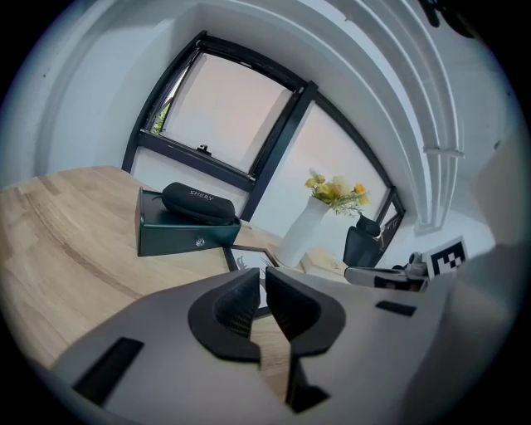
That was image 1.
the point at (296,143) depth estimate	849 millimeters
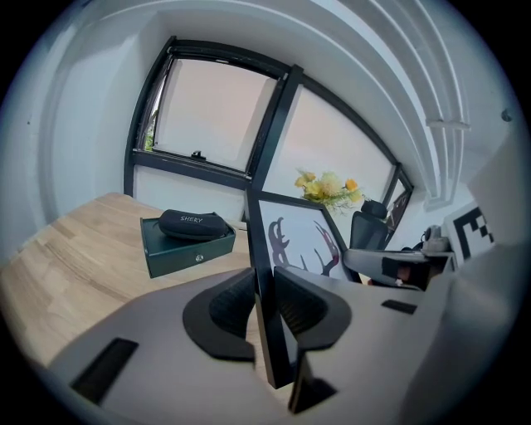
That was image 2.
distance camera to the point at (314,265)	135 millimeters
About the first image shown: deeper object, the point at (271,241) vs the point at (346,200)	The point at (271,241)
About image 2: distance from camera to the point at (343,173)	1013 millimeters
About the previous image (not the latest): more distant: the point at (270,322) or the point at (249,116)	The point at (249,116)
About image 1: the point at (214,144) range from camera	809 millimeters
